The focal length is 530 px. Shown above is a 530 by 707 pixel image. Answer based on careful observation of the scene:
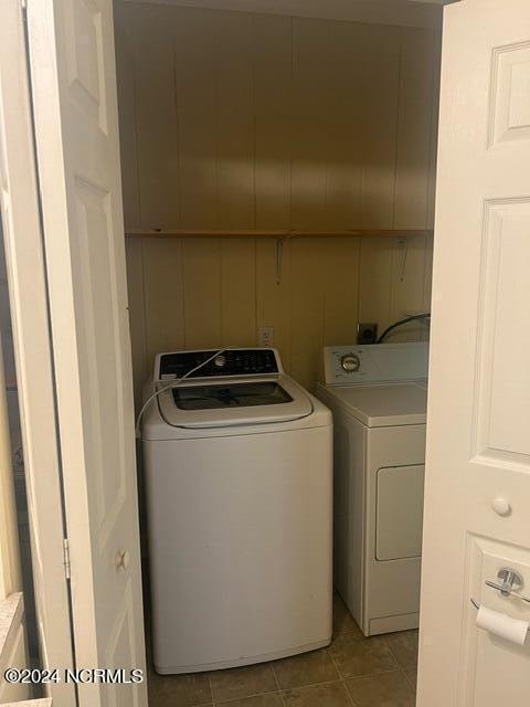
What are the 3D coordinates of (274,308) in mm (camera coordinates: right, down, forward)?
(45, -215, 2570)

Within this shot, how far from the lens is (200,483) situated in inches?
70.5

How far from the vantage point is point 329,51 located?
8.03 ft

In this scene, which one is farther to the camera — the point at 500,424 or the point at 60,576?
the point at 500,424

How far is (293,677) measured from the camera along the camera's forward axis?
194cm

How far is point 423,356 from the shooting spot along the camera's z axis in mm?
2551

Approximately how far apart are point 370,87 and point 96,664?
254 centimetres

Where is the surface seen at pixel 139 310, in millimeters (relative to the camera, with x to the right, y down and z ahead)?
(-568, -193, 2422)

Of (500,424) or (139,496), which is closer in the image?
(500,424)

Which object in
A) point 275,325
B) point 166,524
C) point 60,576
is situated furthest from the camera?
point 275,325

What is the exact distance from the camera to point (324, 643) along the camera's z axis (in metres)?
2.05

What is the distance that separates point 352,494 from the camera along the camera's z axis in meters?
2.13

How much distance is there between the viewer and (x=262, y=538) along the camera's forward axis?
6.14 feet

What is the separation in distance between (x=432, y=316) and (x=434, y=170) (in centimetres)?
167

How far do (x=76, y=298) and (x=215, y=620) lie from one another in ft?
4.96

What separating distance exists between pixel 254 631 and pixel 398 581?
60cm

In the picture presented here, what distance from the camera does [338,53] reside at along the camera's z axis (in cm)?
246

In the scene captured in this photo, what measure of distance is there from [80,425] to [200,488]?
3.40ft

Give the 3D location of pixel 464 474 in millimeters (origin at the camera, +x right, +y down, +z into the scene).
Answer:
(466, 282, 1247)

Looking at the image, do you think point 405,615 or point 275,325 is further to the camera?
point 275,325

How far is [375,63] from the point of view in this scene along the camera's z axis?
2512mm

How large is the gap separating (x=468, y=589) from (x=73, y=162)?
4.11 ft

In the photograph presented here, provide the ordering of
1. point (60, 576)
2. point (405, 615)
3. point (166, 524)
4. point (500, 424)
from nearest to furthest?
point (60, 576) → point (500, 424) → point (166, 524) → point (405, 615)
